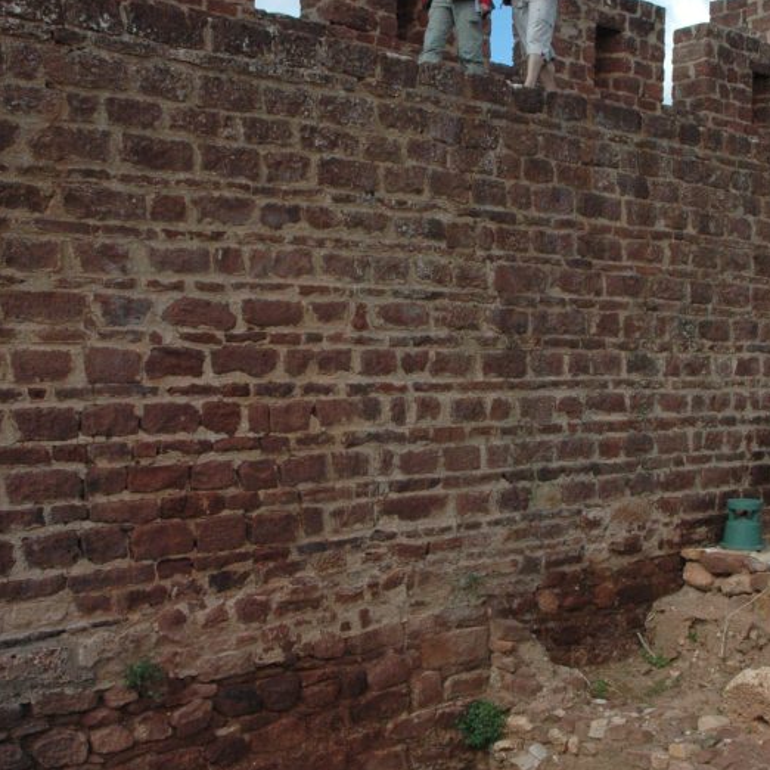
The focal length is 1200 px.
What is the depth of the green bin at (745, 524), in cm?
790.2
